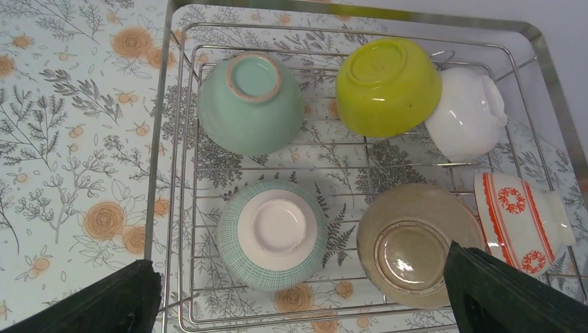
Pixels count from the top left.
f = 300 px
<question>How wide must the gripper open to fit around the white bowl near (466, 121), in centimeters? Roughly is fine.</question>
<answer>Roughly 7cm.</answer>
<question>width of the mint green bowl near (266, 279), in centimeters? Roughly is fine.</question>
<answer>Roughly 10cm.</answer>
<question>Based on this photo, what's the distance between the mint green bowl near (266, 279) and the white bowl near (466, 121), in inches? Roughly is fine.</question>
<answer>Roughly 10in.</answer>
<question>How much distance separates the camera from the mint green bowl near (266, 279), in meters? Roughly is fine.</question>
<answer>Roughly 0.26m.</answer>
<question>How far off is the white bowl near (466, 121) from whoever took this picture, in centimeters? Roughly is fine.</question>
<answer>Roughly 30cm.</answer>
